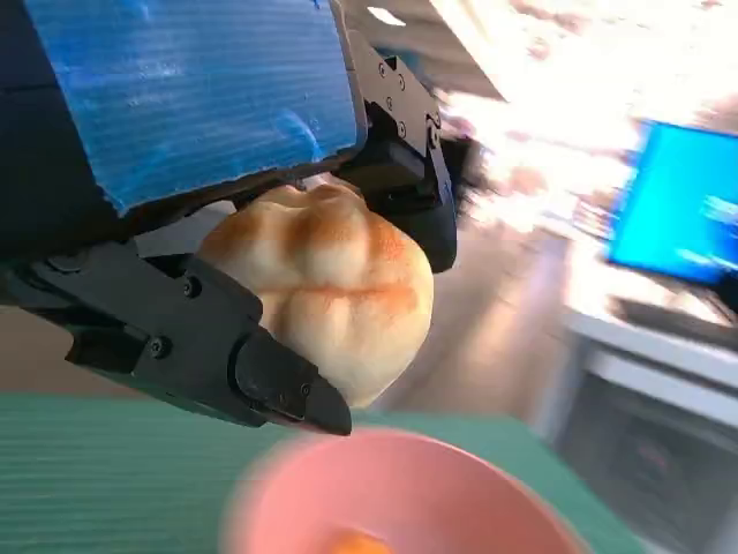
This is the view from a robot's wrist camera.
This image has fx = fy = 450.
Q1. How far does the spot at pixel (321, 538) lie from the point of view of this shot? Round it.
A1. I'd estimate 29 cm.

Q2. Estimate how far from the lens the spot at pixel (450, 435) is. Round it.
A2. 53 cm from the camera.

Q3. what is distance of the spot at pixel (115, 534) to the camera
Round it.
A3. Its depth is about 30 cm.

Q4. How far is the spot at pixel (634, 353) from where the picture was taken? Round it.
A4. 88 cm.

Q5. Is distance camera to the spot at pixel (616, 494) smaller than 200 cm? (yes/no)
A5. yes

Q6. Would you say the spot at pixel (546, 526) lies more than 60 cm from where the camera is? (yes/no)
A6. no

